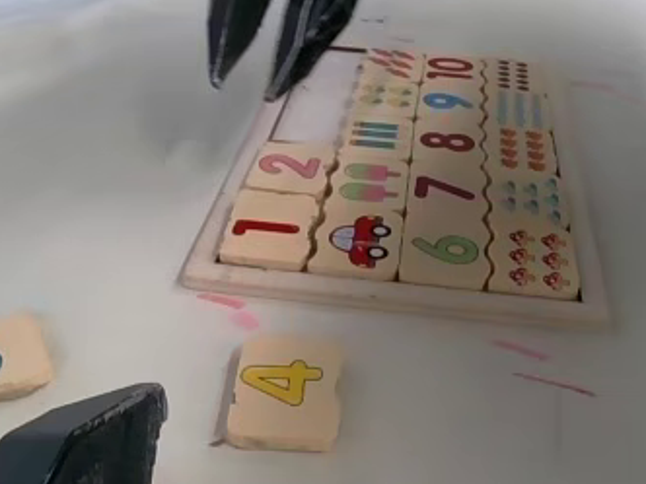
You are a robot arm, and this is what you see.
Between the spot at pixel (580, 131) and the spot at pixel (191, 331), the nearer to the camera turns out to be the spot at pixel (191, 331).
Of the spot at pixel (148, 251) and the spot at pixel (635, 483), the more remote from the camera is the spot at pixel (148, 251).
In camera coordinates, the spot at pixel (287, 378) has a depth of 20.0 cm.
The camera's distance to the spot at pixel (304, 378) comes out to 20.1 cm.
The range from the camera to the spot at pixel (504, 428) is 19.3 cm.
